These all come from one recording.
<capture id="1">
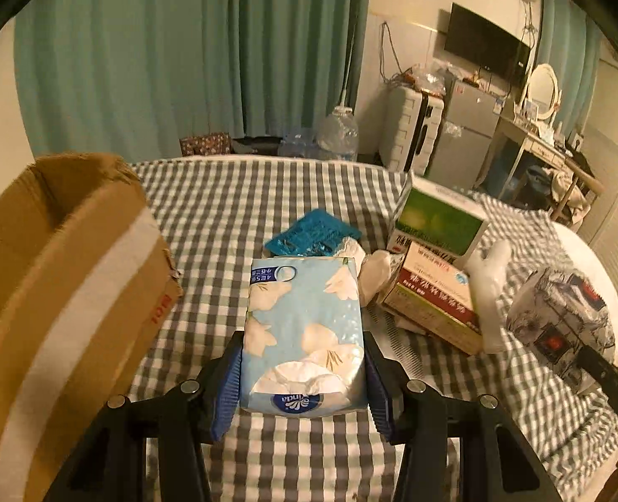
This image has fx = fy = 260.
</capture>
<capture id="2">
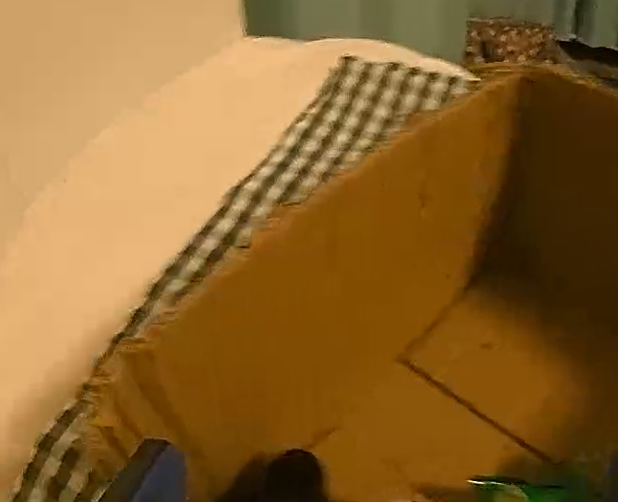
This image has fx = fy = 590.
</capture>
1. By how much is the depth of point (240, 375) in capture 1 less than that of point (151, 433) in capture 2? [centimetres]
9.7 cm
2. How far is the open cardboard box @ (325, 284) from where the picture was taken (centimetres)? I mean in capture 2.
23.6 cm
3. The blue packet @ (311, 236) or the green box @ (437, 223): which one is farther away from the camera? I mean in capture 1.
the blue packet
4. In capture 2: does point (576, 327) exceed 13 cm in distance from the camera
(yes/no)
yes
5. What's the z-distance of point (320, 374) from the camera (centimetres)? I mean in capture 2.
26.2 cm
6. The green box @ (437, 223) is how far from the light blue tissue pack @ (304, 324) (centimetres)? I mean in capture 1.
18.3 cm
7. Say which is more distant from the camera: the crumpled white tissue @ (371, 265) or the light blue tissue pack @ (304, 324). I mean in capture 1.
the crumpled white tissue
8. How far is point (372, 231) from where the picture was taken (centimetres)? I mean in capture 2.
24.5 cm
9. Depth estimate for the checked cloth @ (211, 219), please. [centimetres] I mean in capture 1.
29.8 cm
